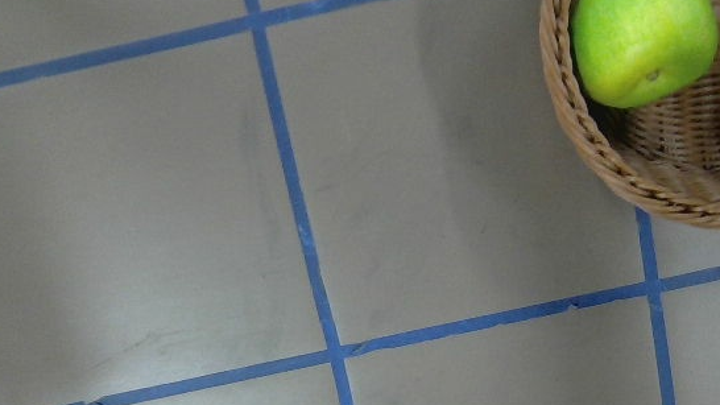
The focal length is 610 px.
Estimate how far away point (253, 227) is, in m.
0.43
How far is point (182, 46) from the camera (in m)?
0.41
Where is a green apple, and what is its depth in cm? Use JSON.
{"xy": [641, 33], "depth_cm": 34.4}
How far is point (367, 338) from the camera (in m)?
0.44
